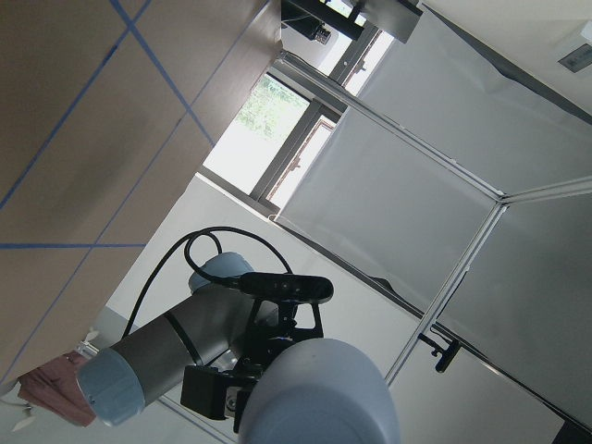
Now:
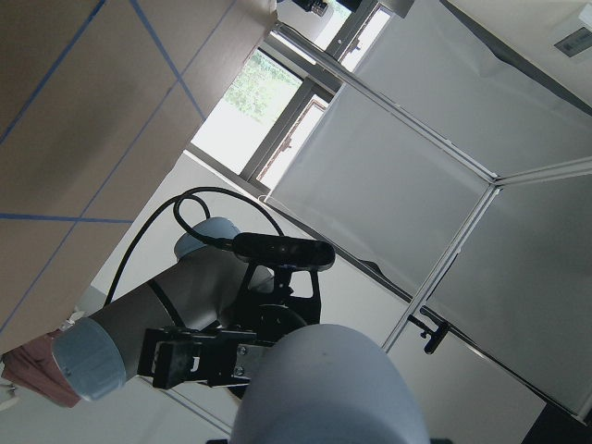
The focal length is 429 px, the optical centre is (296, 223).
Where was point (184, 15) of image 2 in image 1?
[192, 52]
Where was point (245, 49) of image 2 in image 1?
[252, 78]
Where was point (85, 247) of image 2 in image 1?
[100, 271]
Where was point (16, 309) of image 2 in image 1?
[33, 333]
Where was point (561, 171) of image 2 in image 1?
[564, 189]
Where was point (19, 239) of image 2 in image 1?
[38, 266]
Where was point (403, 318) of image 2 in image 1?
[414, 337]
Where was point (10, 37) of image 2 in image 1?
[31, 85]
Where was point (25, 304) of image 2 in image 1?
[42, 328]
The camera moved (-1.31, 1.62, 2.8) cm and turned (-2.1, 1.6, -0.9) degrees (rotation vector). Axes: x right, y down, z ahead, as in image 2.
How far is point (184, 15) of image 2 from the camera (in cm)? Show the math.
Same point in image 1: (192, 52)
Lens distortion: small
With the camera's turn undone = (192, 52) rotated by (2.1, -1.6, 0.9) degrees = (180, 30)
Shift in y = 30 - 15 = 15 px
Pixels from centre = 30 - 223 = -193 px
Depth = (focal length * move down - pixels from centre * move ahead) / shift = (429 * 1.62 - (-193) * 2.8) / 15 = (694.98 - (-540.4)) / 15 = 1235.38 / 15 = 82.4 cm
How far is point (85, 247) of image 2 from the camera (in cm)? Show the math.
Same point in image 1: (100, 271)
Lens distortion: small
With the camera's turn undone = (100, 271) rotated by (2.1, -1.6, 0.9) degrees = (85, 252)
Shift in y = 252 - 247 = 5 px, too small to triangulate
Depth ≈ 109.8 cm
